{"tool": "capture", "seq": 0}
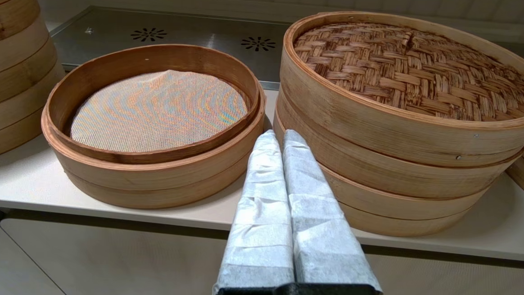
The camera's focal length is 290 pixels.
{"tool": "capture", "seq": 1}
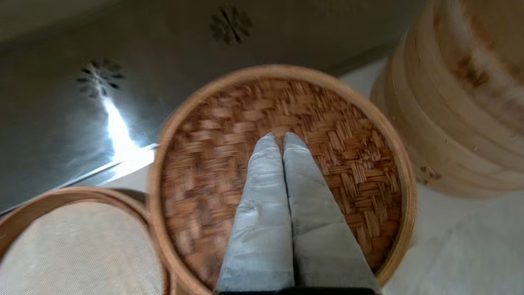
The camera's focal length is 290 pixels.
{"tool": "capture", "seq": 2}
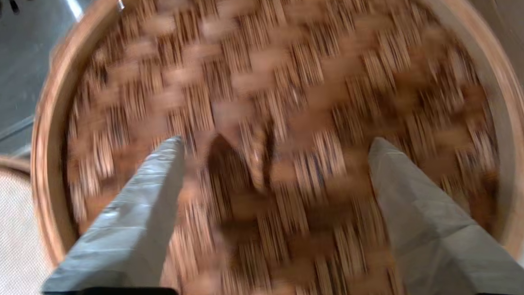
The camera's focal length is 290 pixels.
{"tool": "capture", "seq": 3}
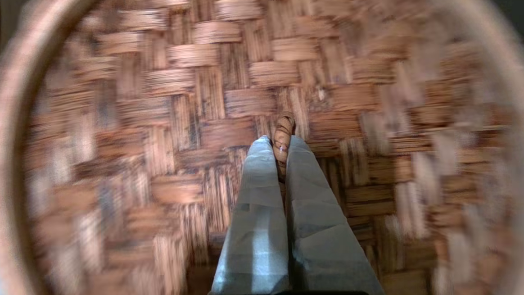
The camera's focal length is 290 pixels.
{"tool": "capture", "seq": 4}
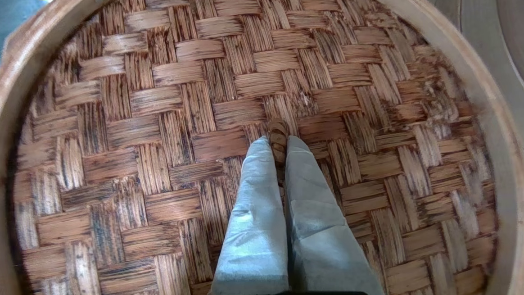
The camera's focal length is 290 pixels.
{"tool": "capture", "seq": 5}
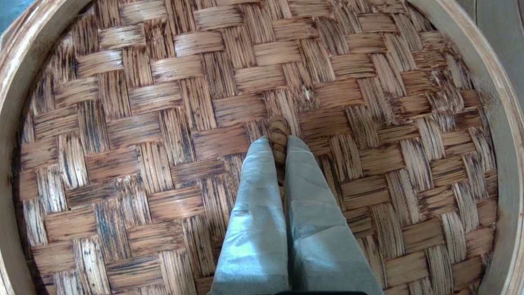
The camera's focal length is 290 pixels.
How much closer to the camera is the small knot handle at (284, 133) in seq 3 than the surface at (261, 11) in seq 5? 0.023 m
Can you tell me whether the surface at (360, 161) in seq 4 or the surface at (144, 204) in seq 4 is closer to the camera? the surface at (144, 204) in seq 4
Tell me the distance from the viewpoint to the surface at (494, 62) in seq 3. 0.149 m
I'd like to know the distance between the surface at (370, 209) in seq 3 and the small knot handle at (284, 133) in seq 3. 0.060 m
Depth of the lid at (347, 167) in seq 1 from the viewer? 0.315 m
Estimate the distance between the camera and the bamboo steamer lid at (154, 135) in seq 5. 0.140 m
